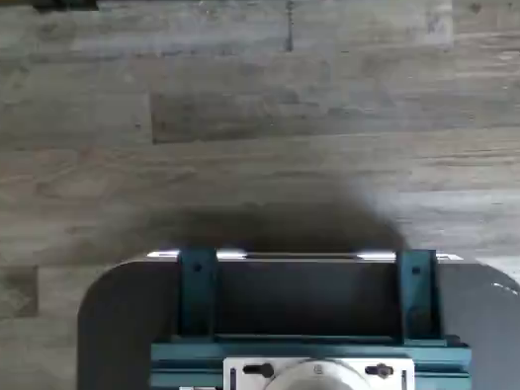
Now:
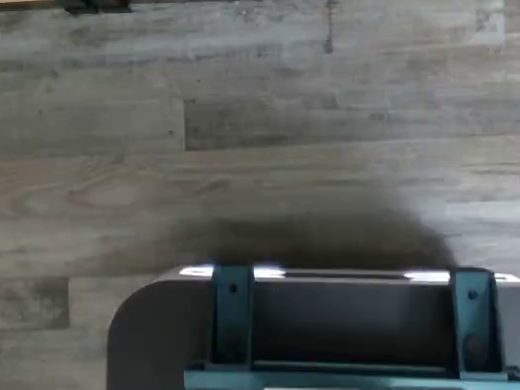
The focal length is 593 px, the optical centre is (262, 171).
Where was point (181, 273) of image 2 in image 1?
[147, 255]
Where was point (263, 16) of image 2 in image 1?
[226, 15]
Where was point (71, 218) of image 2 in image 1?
[40, 210]
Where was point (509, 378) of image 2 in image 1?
[448, 344]
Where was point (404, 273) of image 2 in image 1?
[356, 254]
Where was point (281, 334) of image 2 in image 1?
[242, 310]
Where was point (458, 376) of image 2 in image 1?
[402, 343]
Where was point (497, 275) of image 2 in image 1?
[441, 255]
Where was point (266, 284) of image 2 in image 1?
[228, 264]
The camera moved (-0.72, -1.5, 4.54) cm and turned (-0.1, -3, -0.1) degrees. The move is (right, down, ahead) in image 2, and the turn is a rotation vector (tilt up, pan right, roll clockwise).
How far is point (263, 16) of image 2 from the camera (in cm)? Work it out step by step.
Same point in image 1: (226, 15)
Lens distortion: small
With the camera's turn undone = (226, 15) rotated by (0.1, 3, 0.1) degrees = (257, 14)
Shift in x = 257 - 263 = -6 px, too small to triangulate
Depth by eye ≈ 95.2 cm
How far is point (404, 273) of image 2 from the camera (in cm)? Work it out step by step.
Same point in image 1: (356, 254)
Lens distortion: small
With the camera's turn undone = (356, 254) rotated by (0.1, 3, 0.1) degrees = (388, 254)
Shift in y = 254 - 273 = -19 px
Pixels from centre = 254 - 171 = 83 px
Depth = (focal length * move down - pixels from centre * move ahead) / shift = (593 * (-1.5) - 83 * 4.54) / (-19) = (-889.5 - 376.82) / (-19) = -1266.32 / (-19) = 66.6 cm
